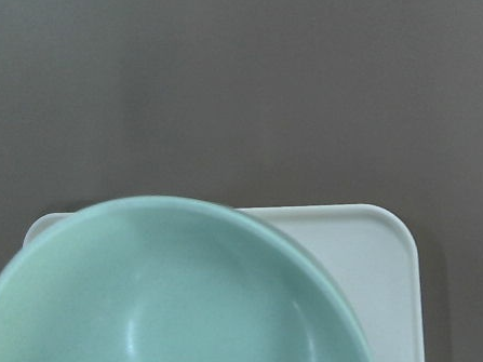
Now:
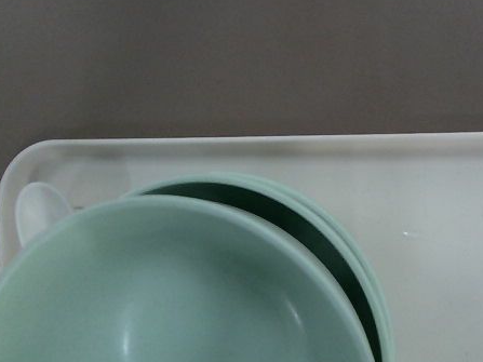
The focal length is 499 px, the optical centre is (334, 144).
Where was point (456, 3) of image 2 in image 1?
[310, 113]
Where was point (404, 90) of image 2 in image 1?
[279, 174]
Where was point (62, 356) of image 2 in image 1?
[49, 358]
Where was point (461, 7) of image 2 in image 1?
[314, 116]
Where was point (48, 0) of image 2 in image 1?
[50, 115]
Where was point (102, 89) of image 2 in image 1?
[86, 176]
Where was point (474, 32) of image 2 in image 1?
[323, 133]
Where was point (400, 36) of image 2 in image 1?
[275, 137]
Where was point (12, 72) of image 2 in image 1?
[29, 165]
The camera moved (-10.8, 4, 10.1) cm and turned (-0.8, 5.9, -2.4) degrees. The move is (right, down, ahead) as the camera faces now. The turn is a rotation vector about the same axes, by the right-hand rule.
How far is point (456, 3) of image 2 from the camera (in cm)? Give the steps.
In image 1: (310, 113)
Lens distortion: small
Without the rotation = (310, 113) rotated by (0.8, -5.9, 2.4) degrees = (260, 104)
Disparity in x = 260 - 456 = -196 px
Pixels from centre = 260 - 334 = -74 px
Depth = (focal length * move right - pixels from centre * move ahead) / disparity = (499 * (-10.8) - (-74) * 10.1) / (-196) = (-5389.2 - (-747.4)) / (-196) = -4641.8 / (-196) = 23.7 cm
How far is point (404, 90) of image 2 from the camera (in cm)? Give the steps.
In image 1: (279, 174)
Lens distortion: small
Without the rotation = (279, 174) rotated by (0.8, -5.9, 2.4) degrees = (225, 164)
Disparity in x = 225 - 404 = -179 px
Pixels from centre = 225 - 334 = -109 px
Depth = (focal length * move right - pixels from centre * move ahead) / disparity = (499 * (-10.8) - (-109) * 10.1) / (-179) = (-5389.2 - (-1100.9)) / (-179) = -4288.3 / (-179) = 24.0 cm
